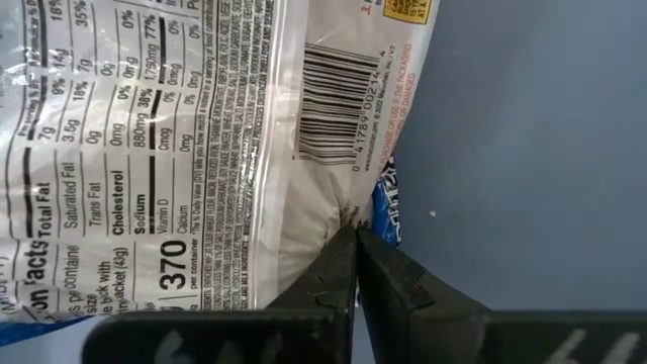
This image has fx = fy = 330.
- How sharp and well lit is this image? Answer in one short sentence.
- The light is adequate and the large print is readable, but the image is a little soft and the fine print is hard to make out.
- How far is pixel (34, 99) from me, looking through this camera (cm)? Format: JSON
- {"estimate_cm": 7.9}
- depth from camera for the barcode located at (339, 101)
Report lengths in cm. Format: JSON
- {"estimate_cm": 9.5}
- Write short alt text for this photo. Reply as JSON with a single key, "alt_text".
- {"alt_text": "Close-up of the back of a crinkled food packet with a nutrition label and barcode, with a black gripper at the bottom edge against a blue-grey surface."}
- Let me know the depth of pixel (400, 150). Report lengths in cm. Format: JSON
- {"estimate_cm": 9.8}
- distance camera pixel (145, 81)
Report lengths in cm. Format: JSON
- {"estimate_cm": 8.2}
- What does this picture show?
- It shows a black gripper at the back of a shiny plastic food packet, which has a nutrition label and a barcode turned sideways, with a plain blue-grey surface to the right.
